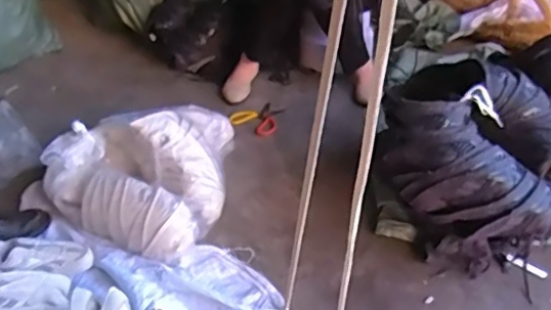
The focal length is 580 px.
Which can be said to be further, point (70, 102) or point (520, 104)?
point (70, 102)

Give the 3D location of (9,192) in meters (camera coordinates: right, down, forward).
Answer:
(-0.643, 0.092, 1.393)

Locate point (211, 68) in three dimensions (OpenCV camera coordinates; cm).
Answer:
(-21.1, -28.6, 190.9)

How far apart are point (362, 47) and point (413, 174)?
683 mm

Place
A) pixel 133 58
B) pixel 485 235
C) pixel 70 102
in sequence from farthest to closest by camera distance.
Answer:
pixel 133 58, pixel 70 102, pixel 485 235

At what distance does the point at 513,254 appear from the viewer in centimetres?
125.7

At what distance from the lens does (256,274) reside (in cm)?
125.8

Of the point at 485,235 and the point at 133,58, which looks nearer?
the point at 485,235

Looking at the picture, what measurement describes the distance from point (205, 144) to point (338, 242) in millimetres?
398

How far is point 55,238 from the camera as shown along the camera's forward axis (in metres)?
1.280

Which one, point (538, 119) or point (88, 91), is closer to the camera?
point (538, 119)

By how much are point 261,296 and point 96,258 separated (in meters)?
0.369

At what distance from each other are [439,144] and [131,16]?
1.239 m

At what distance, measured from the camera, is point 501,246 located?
48.74 inches

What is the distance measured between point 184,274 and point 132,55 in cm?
106.9

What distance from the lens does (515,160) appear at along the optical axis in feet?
3.769

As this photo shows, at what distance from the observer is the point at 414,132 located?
1206mm

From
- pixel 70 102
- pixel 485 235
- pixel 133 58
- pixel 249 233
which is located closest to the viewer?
pixel 485 235

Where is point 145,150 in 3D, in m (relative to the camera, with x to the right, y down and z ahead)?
(-0.299, -0.009, 1.332)

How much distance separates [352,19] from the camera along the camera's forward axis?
1.700 metres

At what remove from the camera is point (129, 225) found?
125.4 cm

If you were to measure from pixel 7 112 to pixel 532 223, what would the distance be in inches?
55.21

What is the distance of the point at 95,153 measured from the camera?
1.324 metres
